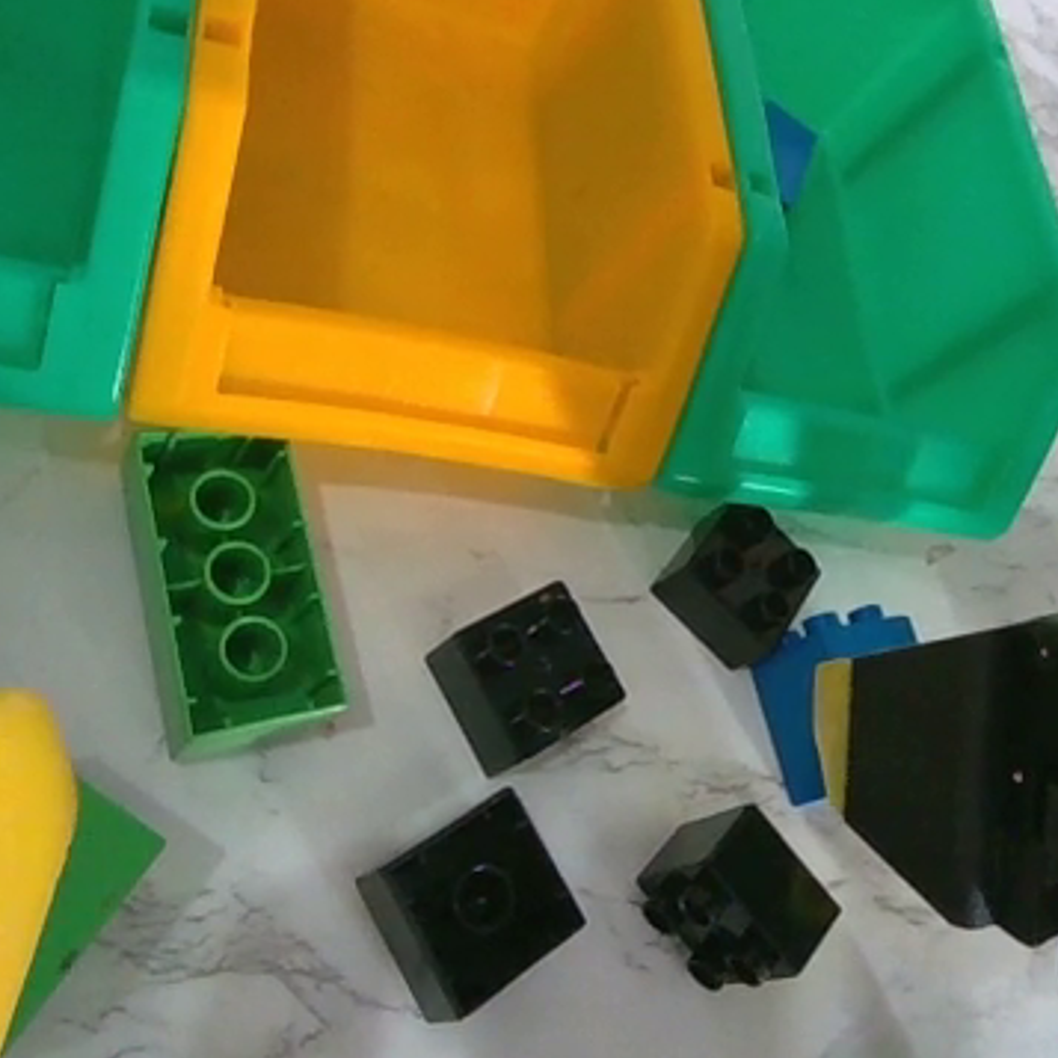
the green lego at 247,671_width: 3.3 centimetres
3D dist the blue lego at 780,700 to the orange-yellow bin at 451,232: 15.5 centimetres
